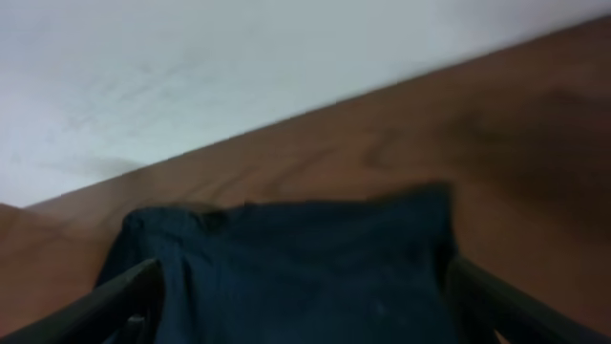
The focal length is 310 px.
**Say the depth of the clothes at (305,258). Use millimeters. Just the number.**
324

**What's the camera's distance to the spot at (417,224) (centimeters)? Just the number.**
27.5

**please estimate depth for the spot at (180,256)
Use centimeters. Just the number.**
43.0

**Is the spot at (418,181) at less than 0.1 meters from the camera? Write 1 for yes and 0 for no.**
0

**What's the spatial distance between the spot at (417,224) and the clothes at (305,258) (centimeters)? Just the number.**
11.9

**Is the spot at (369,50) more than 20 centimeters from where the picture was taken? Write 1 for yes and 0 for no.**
1

